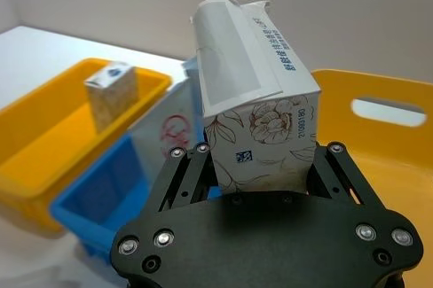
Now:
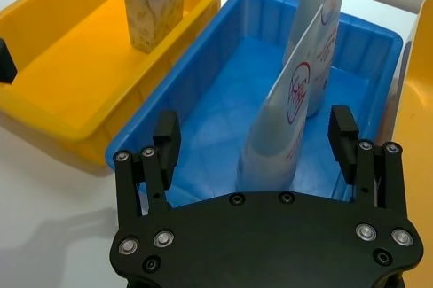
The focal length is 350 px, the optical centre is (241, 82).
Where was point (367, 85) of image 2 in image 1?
hidden
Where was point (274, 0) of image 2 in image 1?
hidden
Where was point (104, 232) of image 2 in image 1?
[48, 286]
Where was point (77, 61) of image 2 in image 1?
[52, 151]
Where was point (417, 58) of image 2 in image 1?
[321, 124]
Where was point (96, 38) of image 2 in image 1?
[70, 133]
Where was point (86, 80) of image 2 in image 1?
[57, 164]
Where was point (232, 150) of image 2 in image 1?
hidden
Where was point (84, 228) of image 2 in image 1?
[31, 283]
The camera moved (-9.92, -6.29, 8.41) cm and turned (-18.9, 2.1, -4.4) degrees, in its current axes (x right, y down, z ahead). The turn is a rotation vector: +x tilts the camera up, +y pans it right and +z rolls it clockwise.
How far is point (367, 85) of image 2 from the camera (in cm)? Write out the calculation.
Same point in image 1: hidden, so can't triangulate
Depth by eye ≈ 40.0 cm
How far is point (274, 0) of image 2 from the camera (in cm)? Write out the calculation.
Same point in image 1: hidden, so can't triangulate
Depth by eye ≈ 39.5 cm
